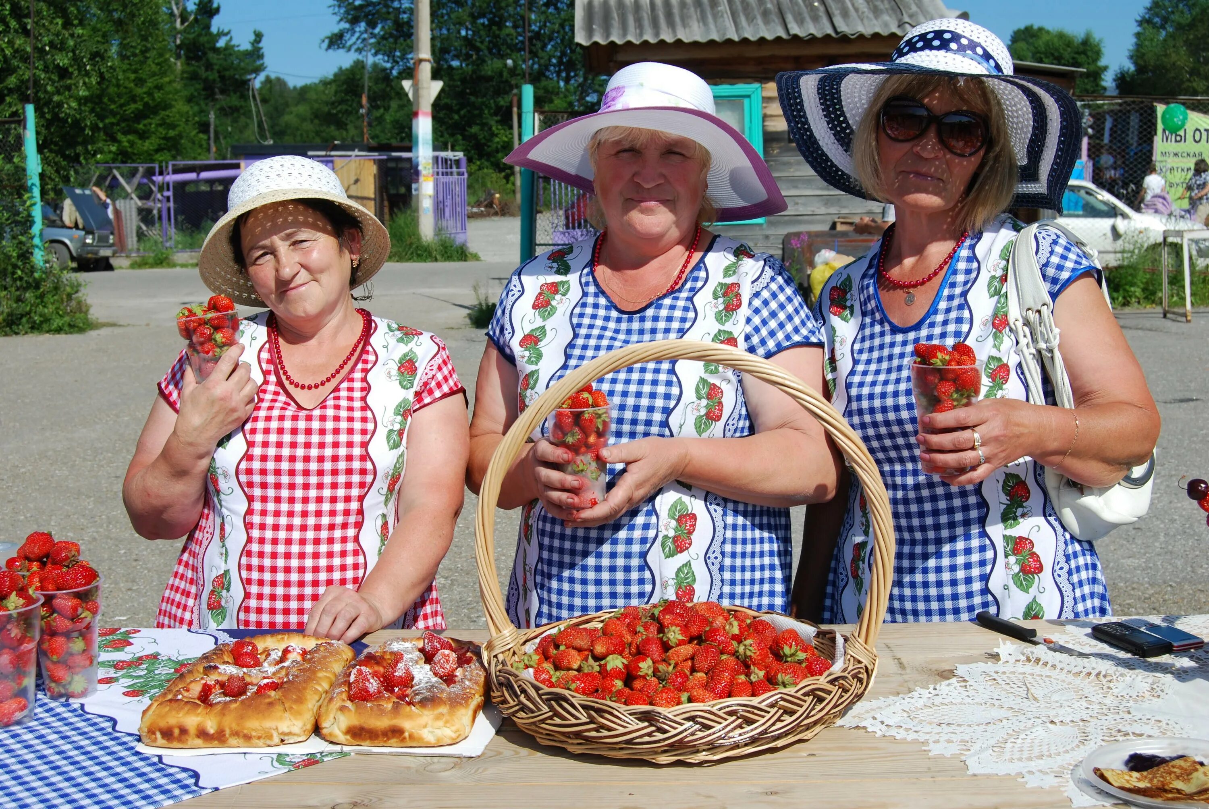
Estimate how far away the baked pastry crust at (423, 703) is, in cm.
170.7
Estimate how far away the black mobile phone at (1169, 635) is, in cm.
201.2
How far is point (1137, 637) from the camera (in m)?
1.990
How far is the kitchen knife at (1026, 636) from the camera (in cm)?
208.8
